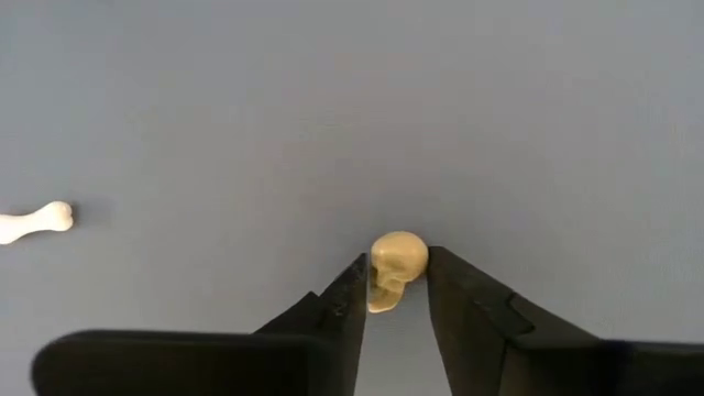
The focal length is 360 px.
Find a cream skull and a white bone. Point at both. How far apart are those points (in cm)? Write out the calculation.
Cream skull: pixel (397, 265), depth ≈ 9.8 cm
White bone: pixel (35, 221), depth ≈ 10.9 cm
Difference across the image ≈ 11.1 cm
Depth difference = 10.9 − 9.8 = 1.1 cm
Straight-line distance = √(difference across the image² + depth difference²) = √(11.1² + 1.1²) = 11.2 cm
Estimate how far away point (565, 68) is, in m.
0.104
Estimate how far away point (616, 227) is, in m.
0.104
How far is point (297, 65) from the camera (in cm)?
10.8
